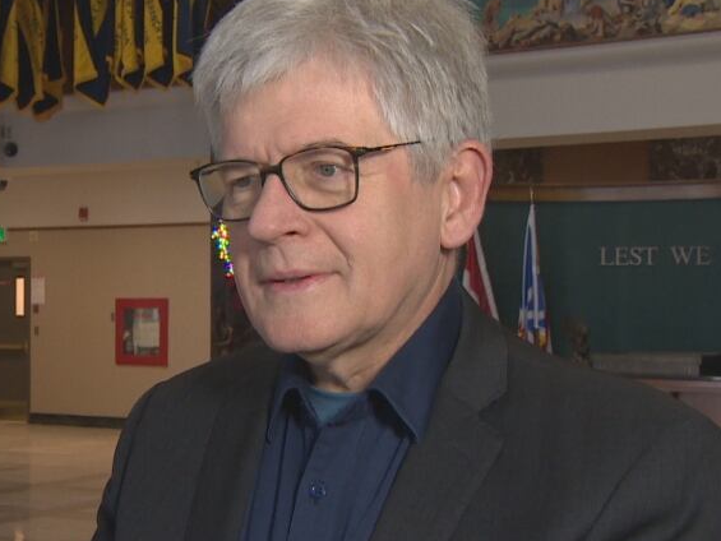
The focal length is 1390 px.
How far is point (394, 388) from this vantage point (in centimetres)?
158

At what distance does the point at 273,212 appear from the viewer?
4.81ft

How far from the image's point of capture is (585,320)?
44.2ft

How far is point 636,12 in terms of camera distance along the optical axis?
11178 millimetres

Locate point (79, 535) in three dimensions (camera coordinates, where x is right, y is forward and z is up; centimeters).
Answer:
(-211, 1043, -199)

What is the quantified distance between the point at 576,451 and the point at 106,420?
706 inches

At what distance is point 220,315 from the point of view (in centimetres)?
1432

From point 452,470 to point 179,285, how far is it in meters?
17.0

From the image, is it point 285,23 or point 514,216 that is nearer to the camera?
point 285,23

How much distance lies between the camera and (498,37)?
11.9 metres

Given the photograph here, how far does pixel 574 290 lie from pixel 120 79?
4836 millimetres

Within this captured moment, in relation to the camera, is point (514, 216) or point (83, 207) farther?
point (83, 207)

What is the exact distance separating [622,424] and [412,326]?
27 centimetres

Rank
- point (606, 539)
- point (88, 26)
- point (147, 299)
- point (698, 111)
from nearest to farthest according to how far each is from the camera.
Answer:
point (606, 539)
point (698, 111)
point (88, 26)
point (147, 299)

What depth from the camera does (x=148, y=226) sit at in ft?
60.7

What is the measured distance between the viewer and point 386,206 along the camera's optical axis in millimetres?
1492

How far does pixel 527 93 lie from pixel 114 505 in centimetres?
1051

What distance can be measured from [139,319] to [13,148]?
3454 millimetres

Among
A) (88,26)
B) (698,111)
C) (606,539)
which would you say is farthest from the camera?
(88,26)

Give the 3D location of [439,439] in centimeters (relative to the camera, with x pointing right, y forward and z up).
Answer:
(9, 154, -19)

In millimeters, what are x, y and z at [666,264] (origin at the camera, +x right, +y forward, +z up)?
(2858, 13074, 54)

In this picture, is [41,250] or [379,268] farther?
[41,250]

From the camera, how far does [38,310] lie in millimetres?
19544
